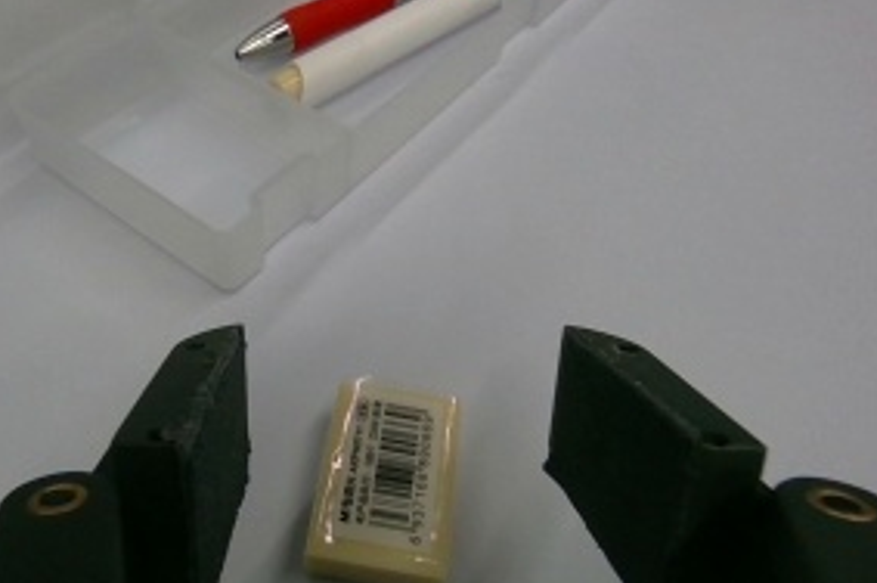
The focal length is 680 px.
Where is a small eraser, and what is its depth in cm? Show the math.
Location: (382, 507)
Opposite edges: (321, 474), (453, 496)
Apparent size = √((453 − 321)² + (496 − 474)²) = 134 px
Real size ≈ 2.2 cm
Distance from the camera = focal length × real size / apparent size = 680 × 2.2 / 134 = 11.2 cm
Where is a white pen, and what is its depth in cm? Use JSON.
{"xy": [333, 66], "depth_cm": 17.7}
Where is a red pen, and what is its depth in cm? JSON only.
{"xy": [336, 17], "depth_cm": 19.4}
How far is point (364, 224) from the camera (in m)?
0.16
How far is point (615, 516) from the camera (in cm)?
8.2
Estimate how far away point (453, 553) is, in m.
0.12
